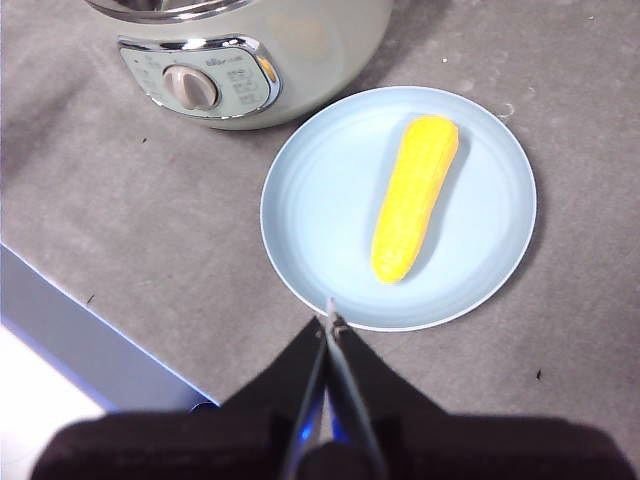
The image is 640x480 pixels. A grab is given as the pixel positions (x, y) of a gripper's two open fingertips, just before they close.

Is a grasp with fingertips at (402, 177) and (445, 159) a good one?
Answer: No

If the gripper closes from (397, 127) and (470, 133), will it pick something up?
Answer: No

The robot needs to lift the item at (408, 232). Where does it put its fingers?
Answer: [[375, 198], [450, 212]]

